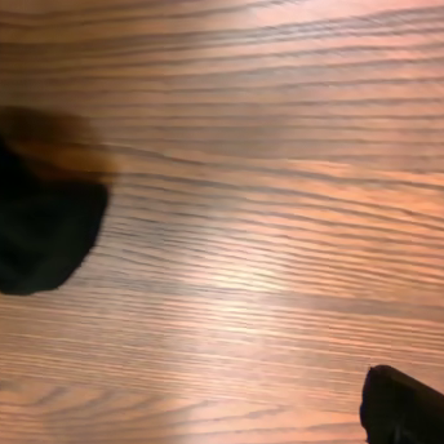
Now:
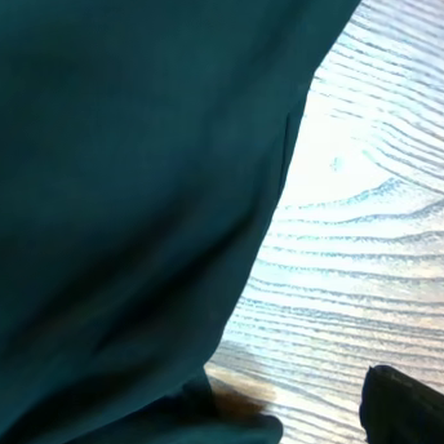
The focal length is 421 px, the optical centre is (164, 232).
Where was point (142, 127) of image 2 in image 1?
out of view
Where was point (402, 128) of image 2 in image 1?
out of view
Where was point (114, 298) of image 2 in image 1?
out of view
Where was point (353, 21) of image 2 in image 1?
out of view
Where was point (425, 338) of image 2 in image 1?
[270, 42]
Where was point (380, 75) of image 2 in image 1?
out of view
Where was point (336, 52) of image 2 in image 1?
out of view
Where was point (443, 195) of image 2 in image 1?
out of view
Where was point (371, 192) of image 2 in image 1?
out of view
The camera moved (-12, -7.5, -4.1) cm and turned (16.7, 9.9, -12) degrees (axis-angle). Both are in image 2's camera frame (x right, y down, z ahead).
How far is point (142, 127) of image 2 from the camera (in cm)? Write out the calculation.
Match in image 1: out of view, so can't triangulate
Depth ≈ 18.9 cm
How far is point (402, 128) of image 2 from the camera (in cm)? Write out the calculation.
Match in image 1: out of view, so can't triangulate
Depth ≈ 20.2 cm
